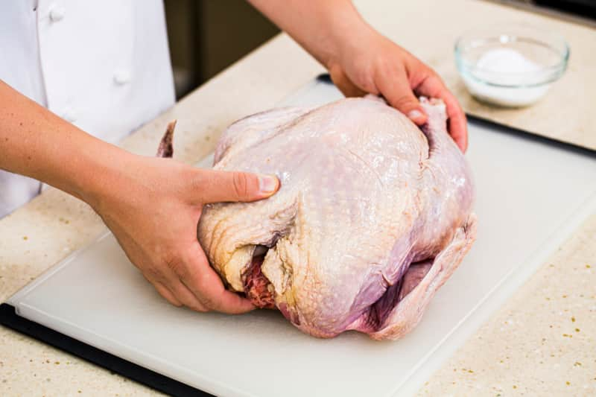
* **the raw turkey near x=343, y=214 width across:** 0.23 m
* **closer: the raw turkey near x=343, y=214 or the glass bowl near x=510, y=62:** the raw turkey
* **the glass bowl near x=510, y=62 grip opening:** 0.12 m
